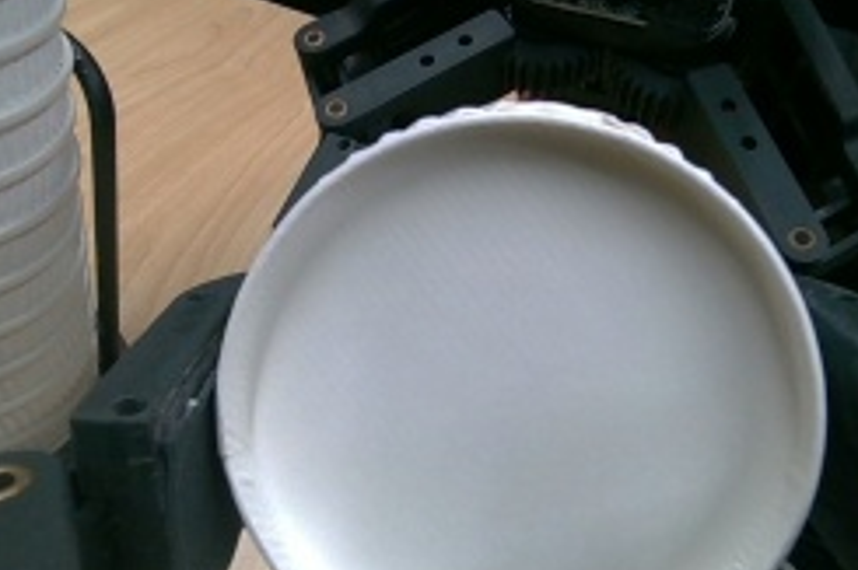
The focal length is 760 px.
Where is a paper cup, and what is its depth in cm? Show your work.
Location: (520, 372)
Endpoints: (218, 400), (821, 400)
Size in the image = 821 - 218 = 603 px
True size ≈ 6.1 cm
Distance = focal length * true size / size in the image = 760 * 6.1 / 603 = 7.7 cm
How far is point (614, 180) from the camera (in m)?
0.08
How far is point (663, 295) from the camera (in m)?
0.08
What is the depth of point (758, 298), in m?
0.08
